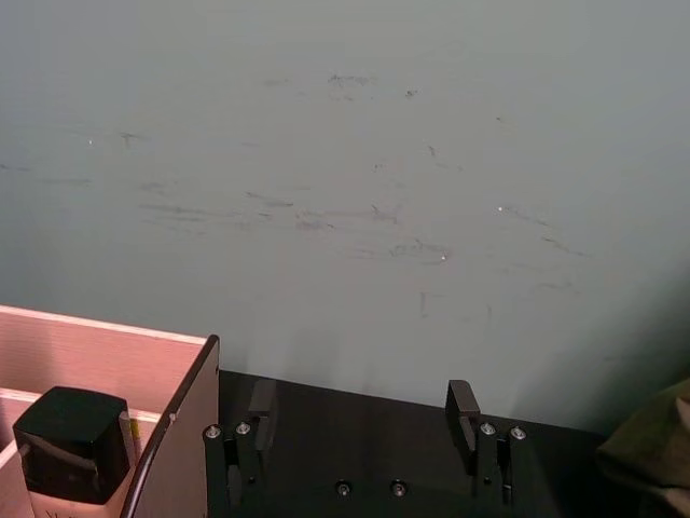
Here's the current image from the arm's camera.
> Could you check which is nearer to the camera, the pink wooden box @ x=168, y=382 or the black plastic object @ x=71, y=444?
the black plastic object
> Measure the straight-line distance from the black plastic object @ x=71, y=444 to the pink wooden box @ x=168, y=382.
~3.8 inches
